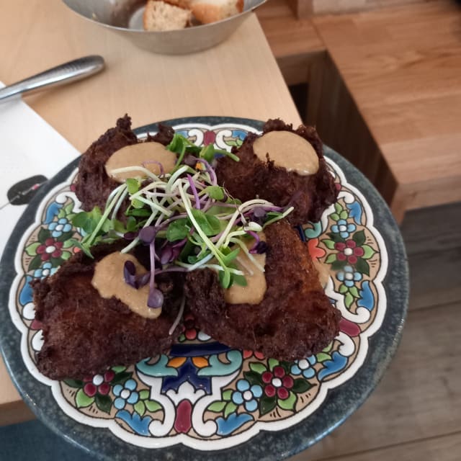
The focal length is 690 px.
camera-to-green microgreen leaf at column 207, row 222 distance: 41 cm.
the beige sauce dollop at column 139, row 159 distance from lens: 45 cm.
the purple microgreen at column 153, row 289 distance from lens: 40 cm.
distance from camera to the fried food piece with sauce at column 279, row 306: 40 cm.
